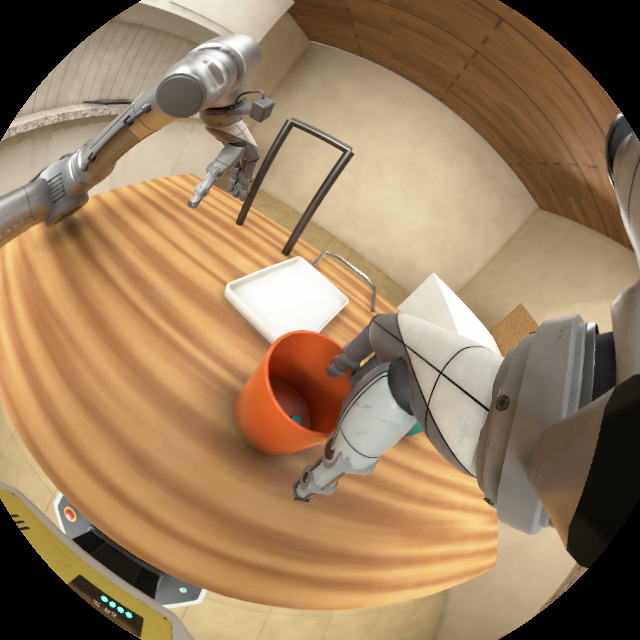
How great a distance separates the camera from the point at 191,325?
0.846 ft

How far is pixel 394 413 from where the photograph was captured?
0.08 m

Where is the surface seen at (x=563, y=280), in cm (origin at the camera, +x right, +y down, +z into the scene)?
(245.3, -39.8, 121.2)

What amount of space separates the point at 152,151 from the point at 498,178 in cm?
379.8

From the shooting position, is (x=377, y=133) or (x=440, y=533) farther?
(x=377, y=133)

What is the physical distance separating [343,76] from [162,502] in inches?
149.29

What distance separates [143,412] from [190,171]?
78.06 inches

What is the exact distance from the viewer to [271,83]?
172.9 cm

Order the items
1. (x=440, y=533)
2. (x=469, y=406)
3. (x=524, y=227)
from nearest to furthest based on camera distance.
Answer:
(x=469, y=406)
(x=440, y=533)
(x=524, y=227)

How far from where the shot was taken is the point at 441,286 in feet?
3.12

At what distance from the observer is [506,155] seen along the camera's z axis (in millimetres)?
1491

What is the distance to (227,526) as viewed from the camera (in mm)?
133

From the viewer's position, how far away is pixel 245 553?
4.68 inches

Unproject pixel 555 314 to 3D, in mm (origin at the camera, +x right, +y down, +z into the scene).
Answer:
(2215, -52, 1221)

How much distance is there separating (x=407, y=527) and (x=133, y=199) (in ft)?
2.69

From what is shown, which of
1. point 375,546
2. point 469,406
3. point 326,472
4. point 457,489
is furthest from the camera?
point 457,489

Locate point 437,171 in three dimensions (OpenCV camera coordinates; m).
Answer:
(1.555, -1.965, 2.168)

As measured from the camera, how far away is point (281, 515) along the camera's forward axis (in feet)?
0.55

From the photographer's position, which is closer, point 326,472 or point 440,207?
point 326,472

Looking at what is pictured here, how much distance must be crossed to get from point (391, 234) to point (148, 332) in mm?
3188

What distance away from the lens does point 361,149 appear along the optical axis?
2287mm

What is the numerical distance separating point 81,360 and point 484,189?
3.66m

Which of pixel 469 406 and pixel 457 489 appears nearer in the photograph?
pixel 469 406
